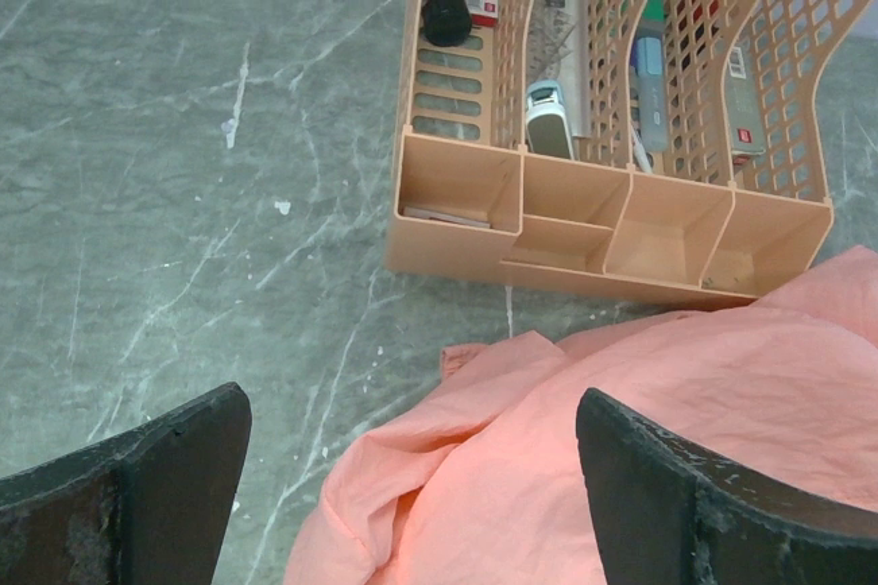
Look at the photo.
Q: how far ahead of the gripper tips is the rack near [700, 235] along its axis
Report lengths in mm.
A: Approximately 263 millimetres.
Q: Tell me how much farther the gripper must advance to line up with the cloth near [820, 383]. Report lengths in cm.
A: I'd say 11.7 centimetres.
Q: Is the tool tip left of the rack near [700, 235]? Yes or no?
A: yes
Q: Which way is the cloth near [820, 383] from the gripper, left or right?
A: Right, judging by the image.
